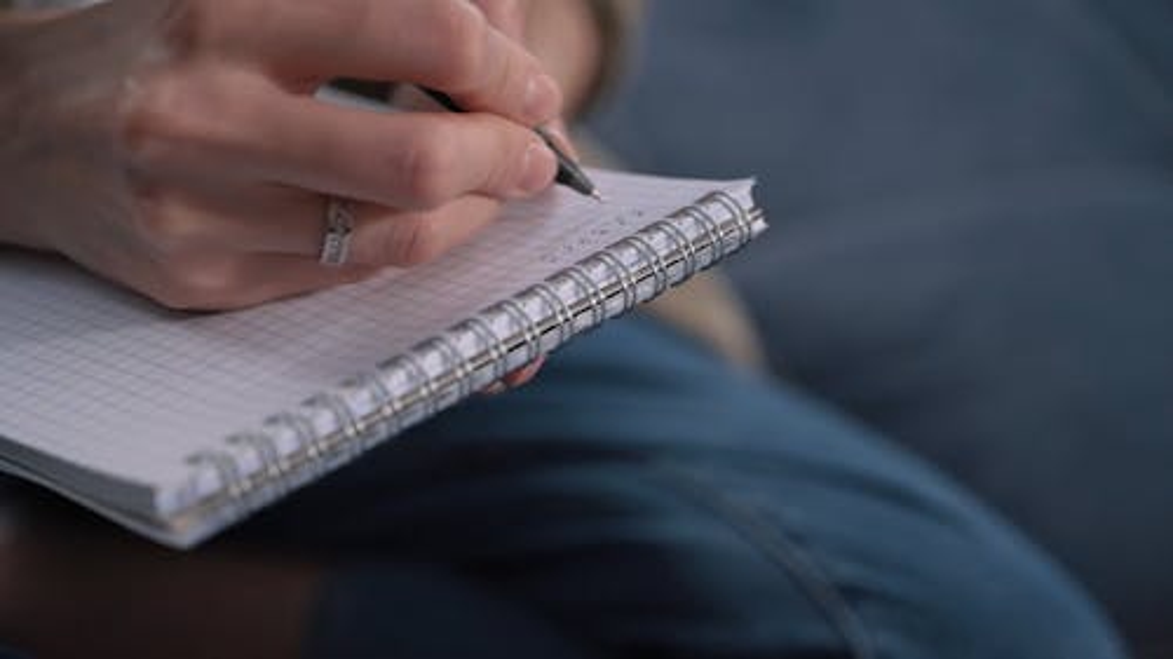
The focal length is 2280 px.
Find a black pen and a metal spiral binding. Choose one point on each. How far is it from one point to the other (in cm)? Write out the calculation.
Black pen: at (564, 160), depth ≈ 50.8 cm
Metal spiral binding: at (468, 367), depth ≈ 45.3 cm
Gap in the image plane ≈ 4.9 cm
Depth gap = 50.8 − 45.3 = 5.5 cm
Distance = √(gap in the image plane² + depth gap²) = √(4.9² + 5.5²) = 7.4 cm
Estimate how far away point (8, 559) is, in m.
0.672
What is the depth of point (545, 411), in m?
0.684
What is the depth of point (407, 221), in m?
0.481
